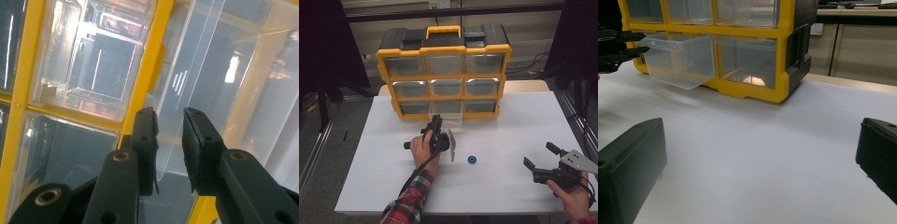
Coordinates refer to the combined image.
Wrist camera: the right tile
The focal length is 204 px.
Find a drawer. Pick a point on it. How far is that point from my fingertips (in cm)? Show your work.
Where the fingertips would meet: pixel (758, 123), depth ≈ 11.2 cm
Drawer: pixel (680, 59), depth ≈ 30.8 cm
Ahead = object depth − fingertip depth = 30.8 − 11.2 = 19.6 cm
Right of the fingertips ≈ -10.3 cm
Down from the fingertips ≈ -8.5 cm
Distance = √(ahead² + right² + down²) = √(19.6² + (-10.3)² + (-8.5)²) = 23.7 cm
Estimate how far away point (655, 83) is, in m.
0.446
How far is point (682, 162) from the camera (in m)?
0.231
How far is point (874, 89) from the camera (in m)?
0.401
